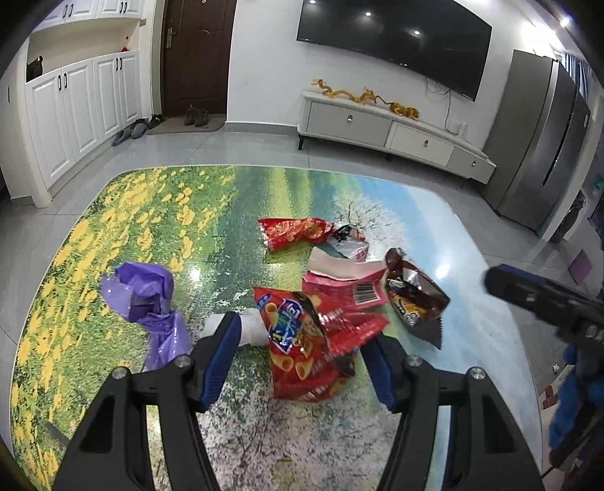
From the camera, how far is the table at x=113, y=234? Roughly 20.3 centimeters from the viewpoint.
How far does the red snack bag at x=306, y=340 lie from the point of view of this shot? Somewhere near 11.8 centimeters.
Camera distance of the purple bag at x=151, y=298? The depth is 12.4 centimeters.
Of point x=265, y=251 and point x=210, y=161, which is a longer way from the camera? Point x=210, y=161 is the farther one.
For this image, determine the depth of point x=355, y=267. About 17.9 centimeters.
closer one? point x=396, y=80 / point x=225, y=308 Point x=225, y=308.
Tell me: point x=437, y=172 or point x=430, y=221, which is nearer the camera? Point x=430, y=221 is closer.
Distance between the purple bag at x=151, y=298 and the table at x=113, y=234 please Straight line: 15.2 centimeters.
